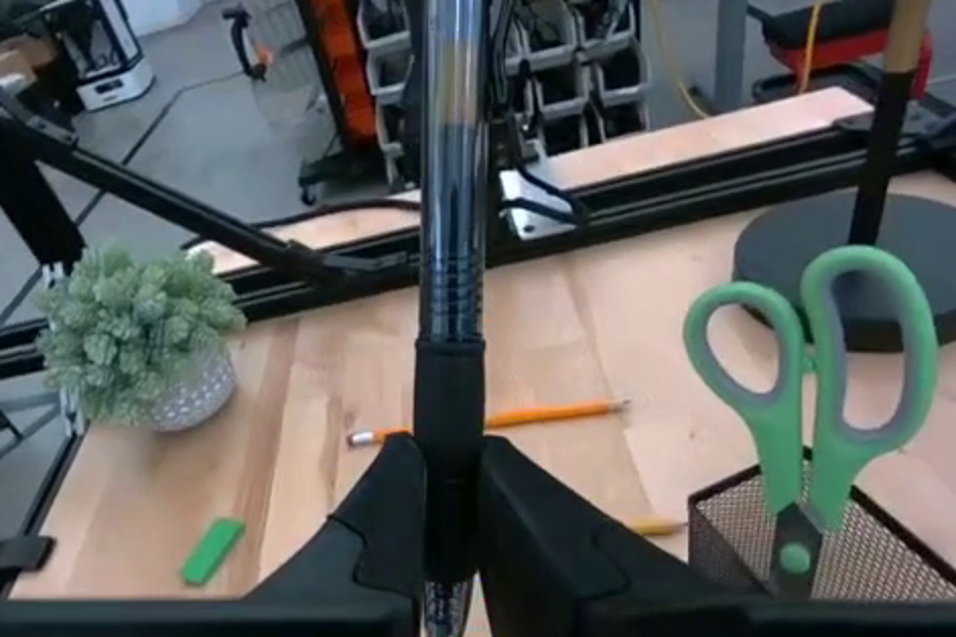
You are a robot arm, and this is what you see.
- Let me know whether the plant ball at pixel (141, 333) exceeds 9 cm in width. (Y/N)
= Y
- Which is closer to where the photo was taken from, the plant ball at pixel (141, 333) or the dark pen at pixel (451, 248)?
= dark pen
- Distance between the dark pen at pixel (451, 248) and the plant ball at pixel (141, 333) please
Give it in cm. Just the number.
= 40.1
